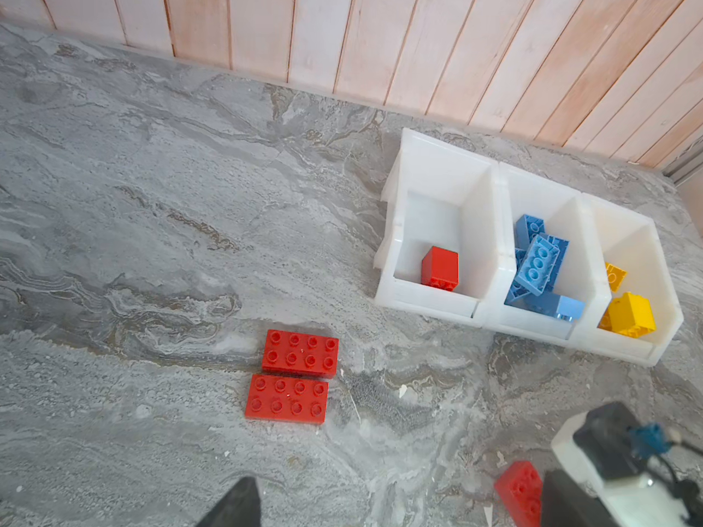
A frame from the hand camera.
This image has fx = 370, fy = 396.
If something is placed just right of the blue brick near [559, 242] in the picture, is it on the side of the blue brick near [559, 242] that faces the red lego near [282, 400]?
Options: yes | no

no

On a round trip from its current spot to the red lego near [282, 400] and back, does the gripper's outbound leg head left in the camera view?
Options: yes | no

yes

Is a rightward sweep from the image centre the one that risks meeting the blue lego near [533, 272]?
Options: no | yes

yes

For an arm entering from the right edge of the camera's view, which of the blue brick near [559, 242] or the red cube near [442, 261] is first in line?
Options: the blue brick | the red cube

the blue brick

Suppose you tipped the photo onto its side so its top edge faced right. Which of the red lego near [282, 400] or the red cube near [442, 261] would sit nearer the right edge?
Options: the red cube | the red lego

the red cube

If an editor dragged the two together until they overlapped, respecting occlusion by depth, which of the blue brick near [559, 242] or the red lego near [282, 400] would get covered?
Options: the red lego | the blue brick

the blue brick

